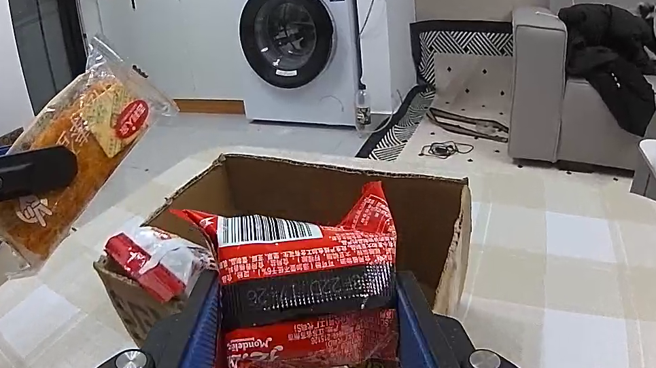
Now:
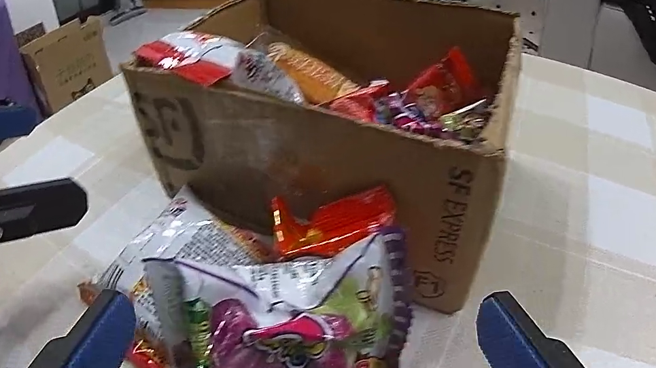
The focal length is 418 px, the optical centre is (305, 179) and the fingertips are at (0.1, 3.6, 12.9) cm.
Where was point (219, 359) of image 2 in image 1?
out of view
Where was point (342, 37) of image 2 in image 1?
[303, 206]
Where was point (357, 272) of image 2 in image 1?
out of view
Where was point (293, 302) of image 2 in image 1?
out of view
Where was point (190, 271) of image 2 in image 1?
out of view
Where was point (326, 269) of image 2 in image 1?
out of view
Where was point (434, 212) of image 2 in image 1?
out of view
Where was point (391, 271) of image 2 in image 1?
out of view
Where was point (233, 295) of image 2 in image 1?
out of view
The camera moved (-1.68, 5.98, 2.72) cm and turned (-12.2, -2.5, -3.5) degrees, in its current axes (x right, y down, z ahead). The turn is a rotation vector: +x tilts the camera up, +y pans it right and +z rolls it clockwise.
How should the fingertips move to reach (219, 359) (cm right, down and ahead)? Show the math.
Match in image 1: out of view, so can't triangulate
Depth ≈ 12.7 cm
Right of the camera ≈ -2.8 cm
Down from the camera ≈ 5.9 cm
Offset = (right, down, depth) - fingertips = (-2.8, 5.9, 12.7) - (0.1, 3.6, 12.9) = (-2.9, 2.3, -0.2) cm
Between the fingers? no
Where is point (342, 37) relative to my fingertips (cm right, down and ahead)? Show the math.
Match in image 1: (303, 206)
Lens distortion: too large to triangulate
Depth ≈ 30.8 cm
Right of the camera ≈ 2.8 cm
Down from the camera ≈ -11.0 cm
Offset = (right, down, depth) - fingertips = (2.8, -11.0, 30.8) - (0.1, 3.6, 12.9) = (2.7, -14.6, 17.9) cm
Between the fingers? no
